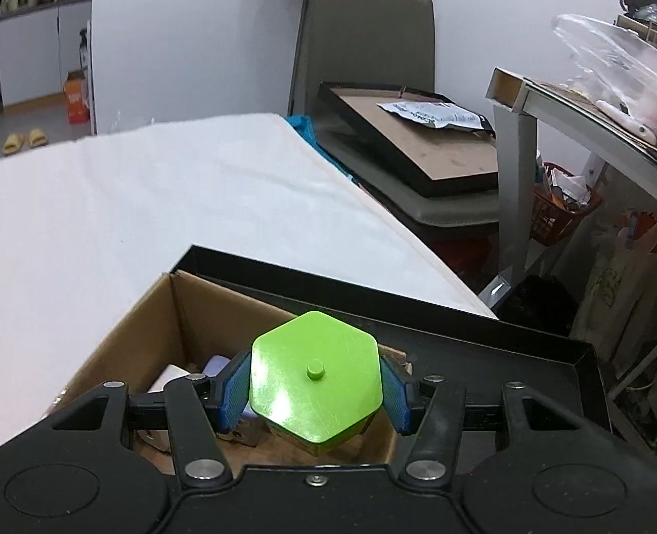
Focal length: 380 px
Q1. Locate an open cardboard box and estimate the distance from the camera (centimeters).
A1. (128, 335), 18.0 centimetres

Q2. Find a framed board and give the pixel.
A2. (411, 138)

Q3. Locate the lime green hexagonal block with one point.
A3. (315, 383)

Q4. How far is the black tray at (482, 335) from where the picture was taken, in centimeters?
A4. I'd estimate 31.9 centimetres.

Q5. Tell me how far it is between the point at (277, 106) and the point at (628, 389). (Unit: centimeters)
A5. About 168.9 centimetres, straight-line.

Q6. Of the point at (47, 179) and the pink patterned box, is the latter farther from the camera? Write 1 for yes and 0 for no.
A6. I can't see the pink patterned box here.

